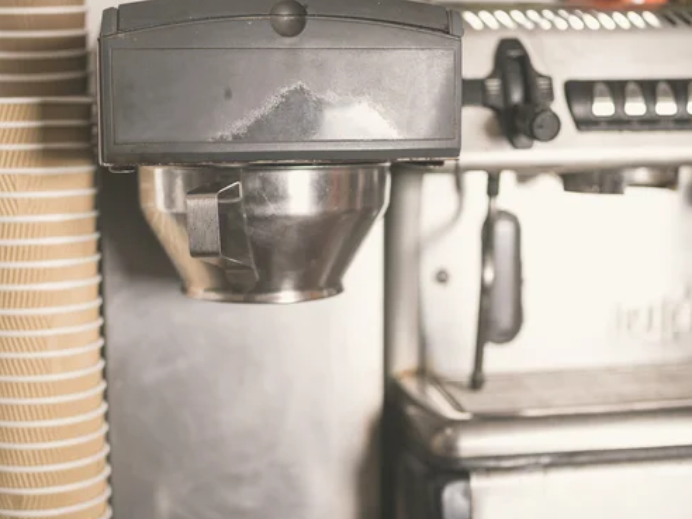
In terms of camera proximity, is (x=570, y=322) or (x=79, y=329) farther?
(x=570, y=322)

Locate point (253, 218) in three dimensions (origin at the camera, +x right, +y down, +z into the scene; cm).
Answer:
(-7, -3, 79)

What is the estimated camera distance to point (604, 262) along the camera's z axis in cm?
108

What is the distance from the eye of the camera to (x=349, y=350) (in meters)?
1.02

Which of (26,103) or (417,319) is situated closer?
(26,103)

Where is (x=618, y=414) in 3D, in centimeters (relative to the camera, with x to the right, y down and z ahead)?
(24, 14, 95)

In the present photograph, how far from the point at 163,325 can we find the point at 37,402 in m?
0.14

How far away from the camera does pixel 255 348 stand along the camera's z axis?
3.30ft

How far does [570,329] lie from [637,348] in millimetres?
76

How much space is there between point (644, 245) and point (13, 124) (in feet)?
2.04

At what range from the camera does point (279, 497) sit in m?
1.02

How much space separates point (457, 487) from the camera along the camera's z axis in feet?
2.97

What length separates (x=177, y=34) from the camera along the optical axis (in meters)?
0.73

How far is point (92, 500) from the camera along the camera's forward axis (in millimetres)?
935

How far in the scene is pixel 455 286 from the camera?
1041mm

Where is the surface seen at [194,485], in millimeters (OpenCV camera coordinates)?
(-143, 215, 1005)

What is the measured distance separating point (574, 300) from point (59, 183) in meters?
0.51

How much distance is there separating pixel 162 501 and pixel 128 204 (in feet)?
0.92

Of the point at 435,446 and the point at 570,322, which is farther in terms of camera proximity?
the point at 570,322

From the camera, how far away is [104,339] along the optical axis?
3.22ft

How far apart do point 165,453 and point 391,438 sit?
22cm
